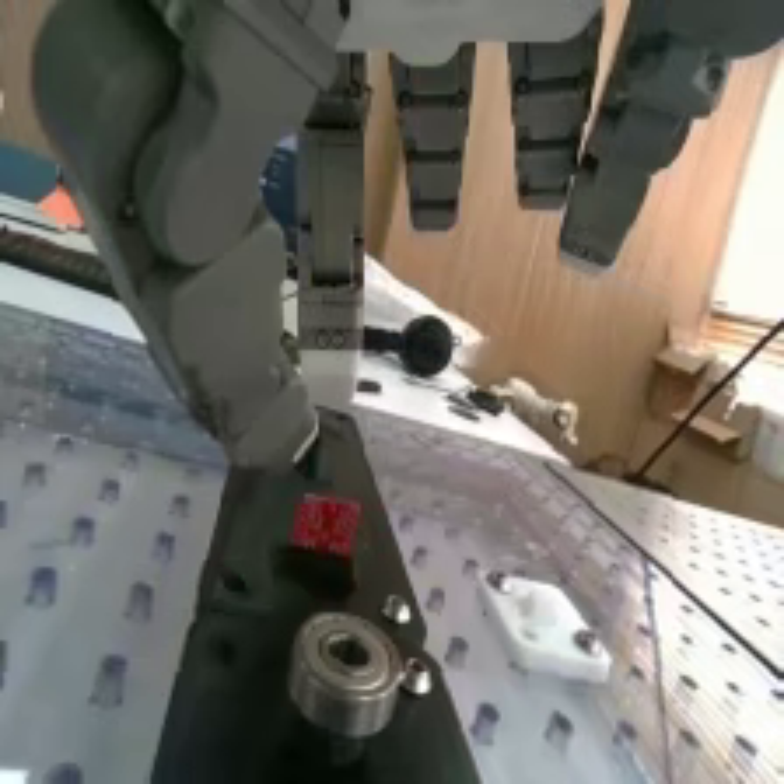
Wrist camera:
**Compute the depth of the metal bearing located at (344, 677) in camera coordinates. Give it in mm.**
about 99 mm

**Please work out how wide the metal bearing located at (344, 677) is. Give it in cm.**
about 2.3 cm

